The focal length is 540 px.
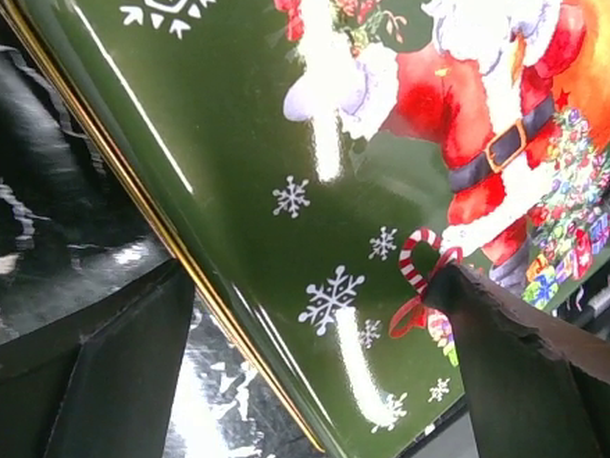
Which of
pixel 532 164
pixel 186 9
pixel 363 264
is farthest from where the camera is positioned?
pixel 532 164

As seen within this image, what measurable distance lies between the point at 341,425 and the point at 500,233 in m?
0.069

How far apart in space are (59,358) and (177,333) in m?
0.054

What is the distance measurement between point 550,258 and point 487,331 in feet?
0.227

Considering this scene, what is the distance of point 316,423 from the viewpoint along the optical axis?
0.144 m

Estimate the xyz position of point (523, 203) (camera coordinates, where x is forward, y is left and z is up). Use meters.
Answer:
(0.152, -0.062, 0.007)

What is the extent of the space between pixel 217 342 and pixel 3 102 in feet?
0.339

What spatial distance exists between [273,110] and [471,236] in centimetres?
7.3

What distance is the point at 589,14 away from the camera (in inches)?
5.37

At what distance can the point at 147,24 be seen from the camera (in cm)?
8.3

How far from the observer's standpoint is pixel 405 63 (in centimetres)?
11.1

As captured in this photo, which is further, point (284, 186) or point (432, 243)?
point (432, 243)

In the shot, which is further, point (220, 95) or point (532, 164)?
point (532, 164)

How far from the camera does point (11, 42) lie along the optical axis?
12.5 cm

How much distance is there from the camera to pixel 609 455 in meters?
0.066

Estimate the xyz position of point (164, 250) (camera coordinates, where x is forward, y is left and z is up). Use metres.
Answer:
(0.168, 0.043, -0.006)

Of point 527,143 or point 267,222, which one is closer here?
point 267,222

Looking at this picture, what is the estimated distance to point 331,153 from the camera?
109 millimetres

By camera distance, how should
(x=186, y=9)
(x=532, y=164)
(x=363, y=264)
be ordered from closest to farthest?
(x=186, y=9)
(x=363, y=264)
(x=532, y=164)

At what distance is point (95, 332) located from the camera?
0.095 meters

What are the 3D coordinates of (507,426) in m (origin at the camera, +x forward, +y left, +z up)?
(0.104, -0.039, -0.038)

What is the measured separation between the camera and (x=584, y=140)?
157 millimetres

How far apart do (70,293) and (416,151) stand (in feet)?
0.342
